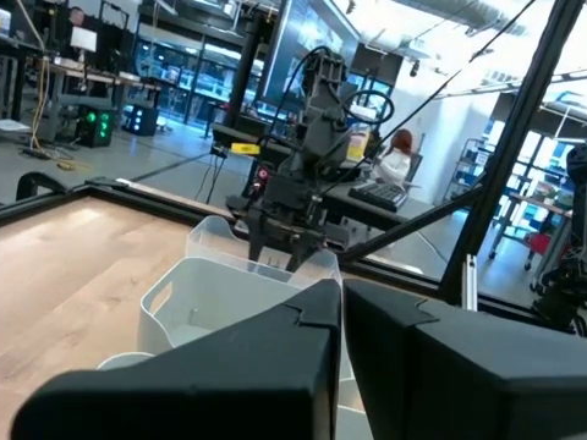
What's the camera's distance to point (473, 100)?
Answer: From the viewpoint of this photo, point (473, 100) is 388.6 centimeters away.
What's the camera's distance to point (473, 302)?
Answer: From the viewpoint of this photo, point (473, 302) is 71.5 centimeters away.
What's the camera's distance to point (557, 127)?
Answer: From the viewpoint of this photo, point (557, 127) is 429.9 centimeters away.
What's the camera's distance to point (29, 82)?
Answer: From the viewpoint of this photo, point (29, 82) is 374.1 centimeters away.
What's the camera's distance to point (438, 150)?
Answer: From the viewpoint of this photo, point (438, 150) is 398.2 centimeters away.
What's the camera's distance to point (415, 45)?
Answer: From the viewpoint of this photo, point (415, 45) is 423.3 centimeters away.
